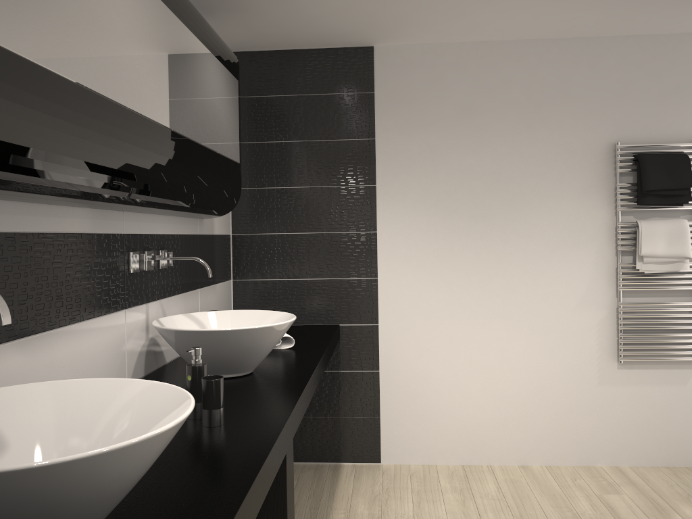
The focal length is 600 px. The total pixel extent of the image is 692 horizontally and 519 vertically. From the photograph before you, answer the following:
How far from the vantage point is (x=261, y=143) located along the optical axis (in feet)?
12.0

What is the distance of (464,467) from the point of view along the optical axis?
3551 mm

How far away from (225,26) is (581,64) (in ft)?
6.77

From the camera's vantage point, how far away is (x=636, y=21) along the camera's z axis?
3286 millimetres

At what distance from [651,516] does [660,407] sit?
0.79 m

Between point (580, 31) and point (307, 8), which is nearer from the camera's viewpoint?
point (307, 8)

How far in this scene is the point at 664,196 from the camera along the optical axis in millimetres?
3418

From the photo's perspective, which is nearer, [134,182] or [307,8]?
[134,182]

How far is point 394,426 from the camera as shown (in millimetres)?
3614

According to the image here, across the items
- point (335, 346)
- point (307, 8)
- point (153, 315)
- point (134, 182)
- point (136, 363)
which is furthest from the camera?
point (335, 346)

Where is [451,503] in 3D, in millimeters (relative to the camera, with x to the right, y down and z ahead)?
(543, 1353, 3078)

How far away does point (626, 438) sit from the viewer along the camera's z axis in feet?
11.5

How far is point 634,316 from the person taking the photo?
137 inches

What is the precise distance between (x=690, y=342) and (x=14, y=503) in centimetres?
357

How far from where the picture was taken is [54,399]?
1.33 metres

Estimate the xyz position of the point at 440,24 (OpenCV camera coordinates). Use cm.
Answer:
(52, -118, 328)

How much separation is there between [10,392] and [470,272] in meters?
2.71

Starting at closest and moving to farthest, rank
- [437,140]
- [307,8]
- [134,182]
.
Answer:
[134,182] < [307,8] < [437,140]

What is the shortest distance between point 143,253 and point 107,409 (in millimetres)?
1116

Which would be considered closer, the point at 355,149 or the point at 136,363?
the point at 136,363

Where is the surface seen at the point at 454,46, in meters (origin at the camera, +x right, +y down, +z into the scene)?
(0.65, -1.15, 3.58)

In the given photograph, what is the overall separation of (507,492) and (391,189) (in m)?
1.80

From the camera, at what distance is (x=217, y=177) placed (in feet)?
8.31
